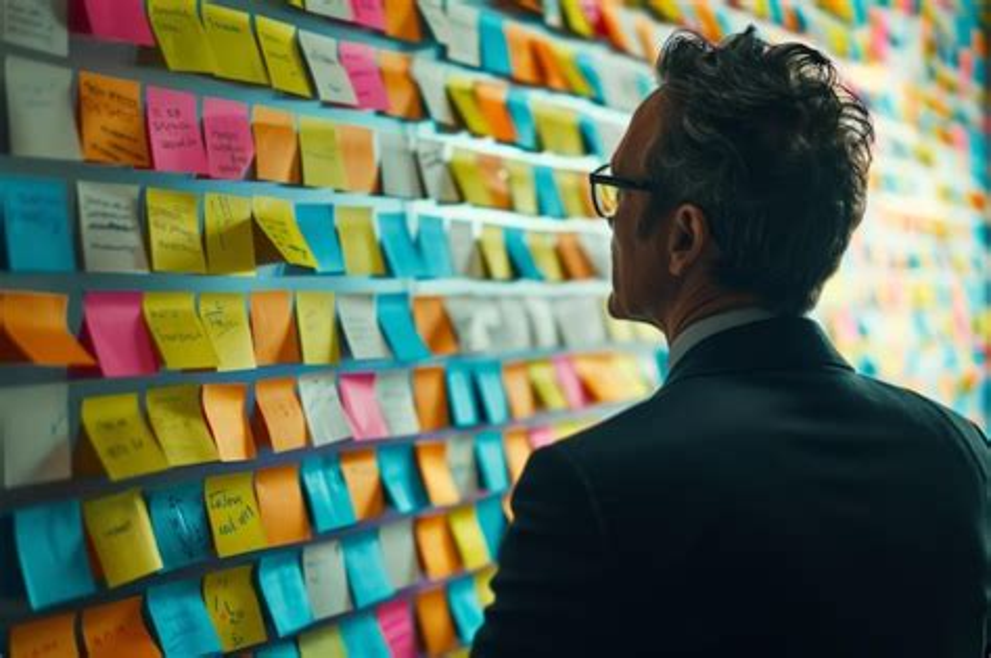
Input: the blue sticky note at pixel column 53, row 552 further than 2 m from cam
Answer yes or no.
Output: no
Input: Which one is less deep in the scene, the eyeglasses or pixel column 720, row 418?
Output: pixel column 720, row 418
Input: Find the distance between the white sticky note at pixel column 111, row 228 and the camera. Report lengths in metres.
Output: roughly 1.46 m
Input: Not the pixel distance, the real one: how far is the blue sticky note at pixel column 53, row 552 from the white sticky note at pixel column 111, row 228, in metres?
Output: roughly 0.27 m
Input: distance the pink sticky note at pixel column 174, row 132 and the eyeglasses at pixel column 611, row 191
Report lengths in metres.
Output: roughly 0.38 m
